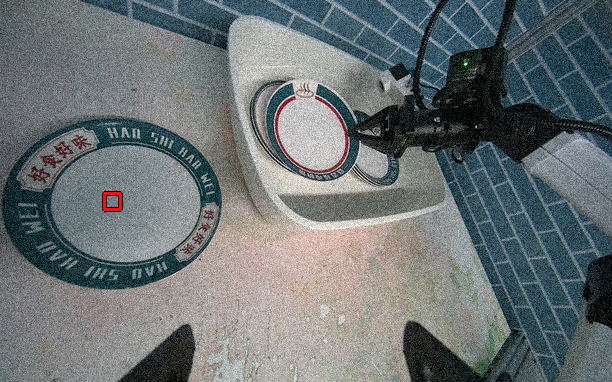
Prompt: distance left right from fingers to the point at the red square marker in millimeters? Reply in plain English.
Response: Best guess: 200 mm left.

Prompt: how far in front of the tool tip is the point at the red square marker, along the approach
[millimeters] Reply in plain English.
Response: Estimated 155 mm.

